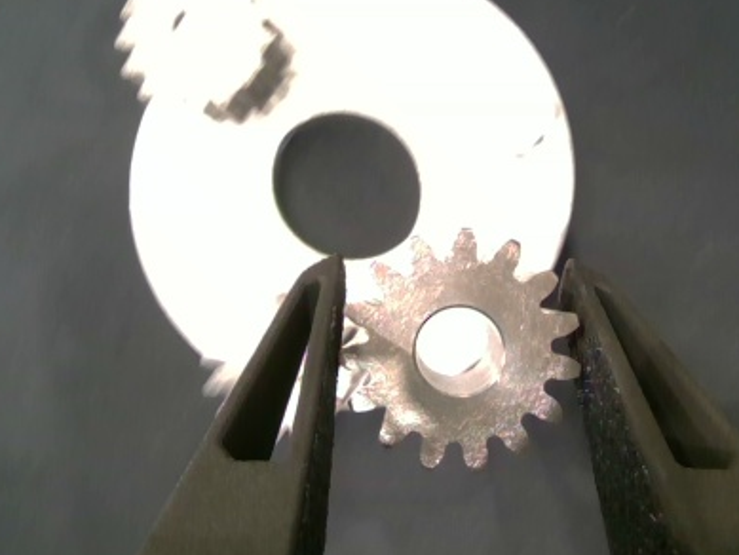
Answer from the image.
What's the z-distance of the smaller gear @ (462, 409) from the camera? Use a full sentence.
In this image, the depth of the smaller gear @ (462, 409) is roughly 10.8 cm.
Tell me the distance between the camera and the point at (0, 101). Tell me briefly.
The camera depth at the point at (0, 101) is 21.5 cm.
How far is the point at (597, 105) located from the white disc @ (420, 33)? Use a full sentence.
The point at (597, 105) and the white disc @ (420, 33) sit about 6.1 cm from each other.
What's the straight distance from the smaller gear @ (462, 409) over to the point at (80, 147)? Use a full sentence.
The actual distance between the smaller gear @ (462, 409) and the point at (80, 147) is close to 16.8 cm.
